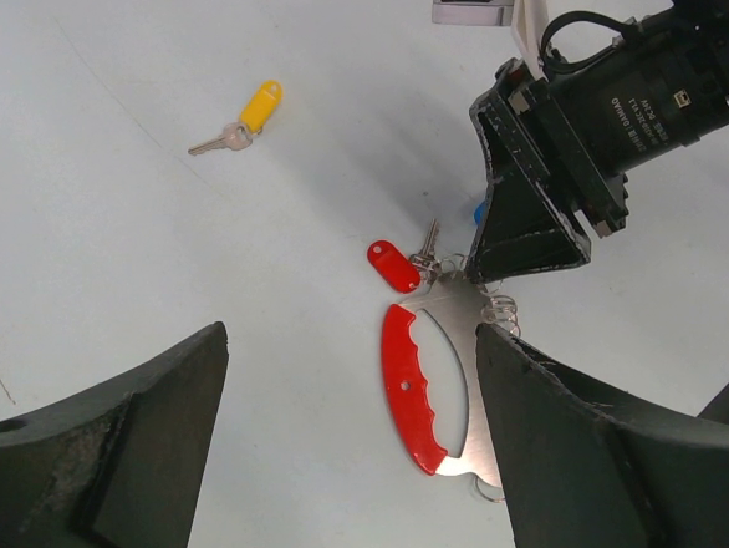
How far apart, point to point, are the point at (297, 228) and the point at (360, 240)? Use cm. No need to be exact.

~5 cm.

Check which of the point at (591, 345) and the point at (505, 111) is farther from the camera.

The point at (591, 345).

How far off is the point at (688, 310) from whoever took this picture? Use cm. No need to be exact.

~36 cm.

